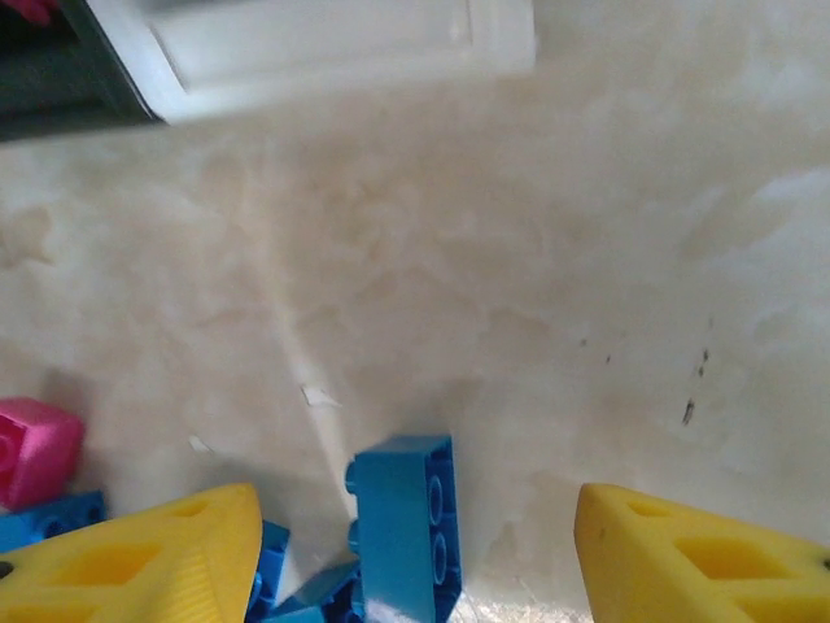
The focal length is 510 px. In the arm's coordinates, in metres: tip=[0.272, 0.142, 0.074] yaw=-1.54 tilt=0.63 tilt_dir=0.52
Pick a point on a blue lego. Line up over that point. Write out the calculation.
Blue lego: at (402, 480)
Where the gripper would land: (486, 452)
Offset right in the picture ≈ -0.016 m
Offset up in the picture ≈ -0.004 m
Picture right, in the arm's axes = (cos(yaw), sin(yaw)) = (cos(-1.54), sin(-1.54)) = (0.031, -1.000)
Picture up, in the arm's axes = (-sin(yaw), cos(yaw)) = (1.000, 0.031)
Move = offset right × picture right + offset up × picture up = -0.016 × (0.031, -1.000) + (-0.004) × (1.000, 0.031) = (-0.004, 0.016) m
Goal = tip + move = (0.272, 0.142) + (-0.004, 0.016) = (0.268, 0.158) m
Length of the move = √((-0.004)² + 0.016²) = 0.016 m
Lined up to begin with (within 0.02 m)? 0.016 < 0.02, so yes
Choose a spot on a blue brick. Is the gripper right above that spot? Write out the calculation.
Blue brick: at (327, 597)
Where the gripper would land: (486, 452)
Offset right in the picture ≈ -0.040 m
Offset up in the picture ≈ -0.038 m
Picture right, in the arm's axes = (cos(yaw), sin(yaw)) = (cos(-1.54), sin(-1.54)) = (0.031, -1.000)
Picture up, in the arm's axes = (-sin(yaw), cos(yaw)) = (1.000, 0.031)
Move = offset right × picture right + offset up × picture up = -0.040 × (0.031, -1.000) + (-0.038) × (1.000, 0.031) = (-0.039, 0.039) m
Goal = tip + move = (0.272, 0.142) + (-0.039, 0.039) = (0.233, 0.181) m
Length of the move = √((-0.039)² + 0.039²) = 0.055 m
Lined up (within 0.02 m)? 0.055 ≥ 0.02, so no
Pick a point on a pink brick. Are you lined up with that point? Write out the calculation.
Pink brick: at (42, 435)
Where the gripper would land: (486, 452)
Offset right in the picture ≈ -0.160 m
Offset up in the picture ≈ 0.001 m
Picture right, in the arm's axes = (cos(yaw), sin(yaw)) = (cos(-1.54), sin(-1.54)) = (0.031, -1.000)
Picture up, in the arm's axes = (-sin(yaw), cos(yaw)) = (1.000, 0.031)
Move = offset right × picture right + offset up × picture up = -0.160 × (0.031, -1.000) + 0.001 × (1.000, 0.031) = (-0.004, 0.160) m
Goal = tip + move = (0.272, 0.142) + (-0.004, 0.160) = (0.268, 0.302) m
Length of the move = √((-0.004)² + 0.160²) = 0.160 m
Lined up (within 0.02 m)? 0.160 ≥ 0.02, so no
